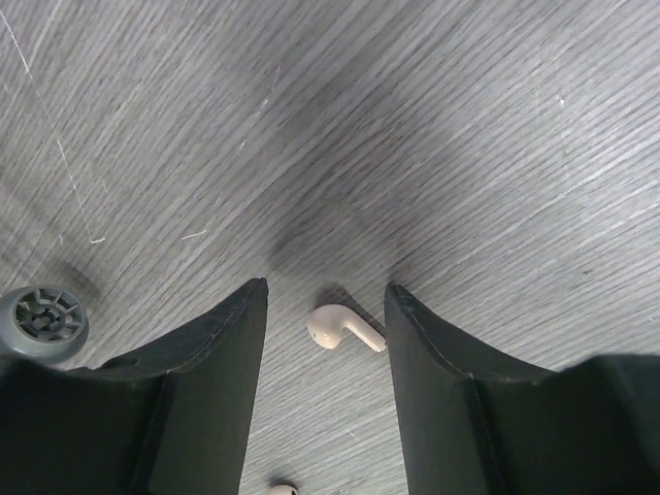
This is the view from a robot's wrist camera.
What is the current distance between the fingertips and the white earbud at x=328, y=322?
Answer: 0.5 in
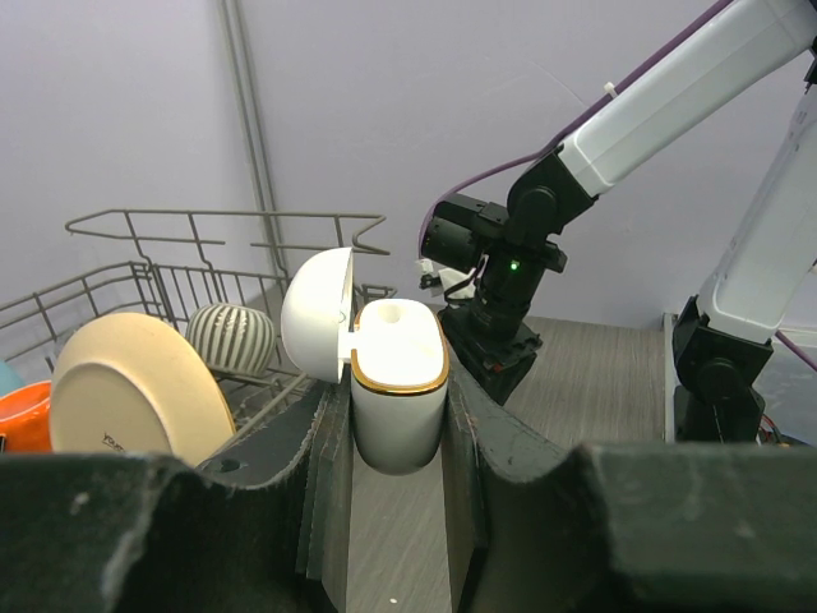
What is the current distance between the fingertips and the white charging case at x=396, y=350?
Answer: 1.3 in
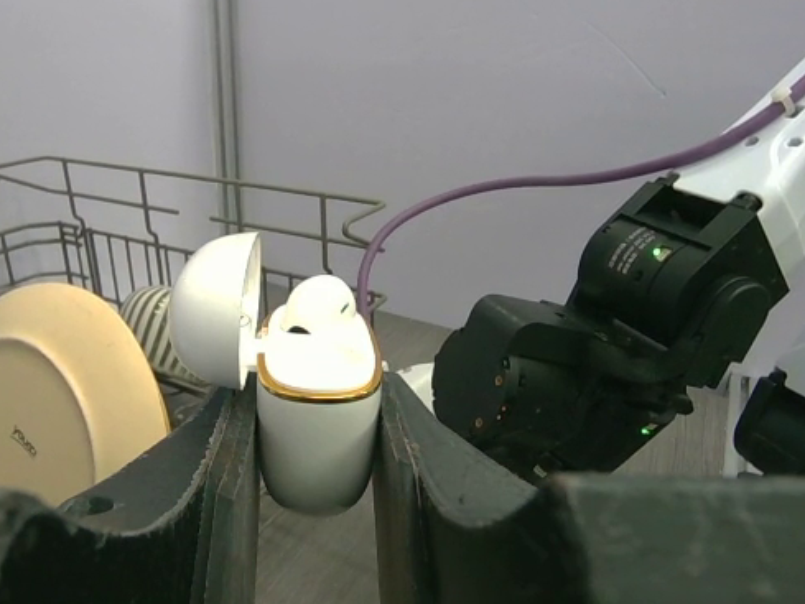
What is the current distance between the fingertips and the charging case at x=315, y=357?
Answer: 1.4 in
